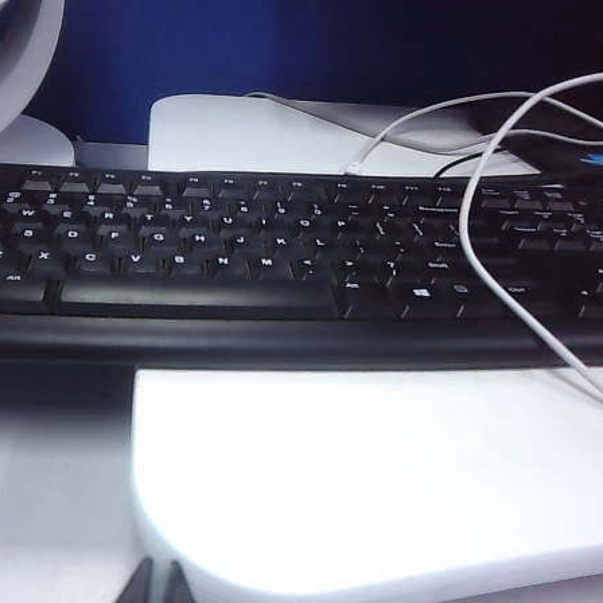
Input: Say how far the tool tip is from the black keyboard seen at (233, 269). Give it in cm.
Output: 16.3 cm
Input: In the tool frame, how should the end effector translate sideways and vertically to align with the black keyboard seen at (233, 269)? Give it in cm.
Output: right: 1.3 cm, down: 2.1 cm
